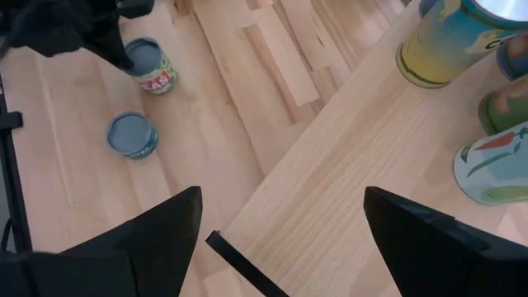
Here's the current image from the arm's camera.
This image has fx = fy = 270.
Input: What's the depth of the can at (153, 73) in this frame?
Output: 384 millimeters
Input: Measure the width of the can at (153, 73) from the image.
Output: 56 millimeters
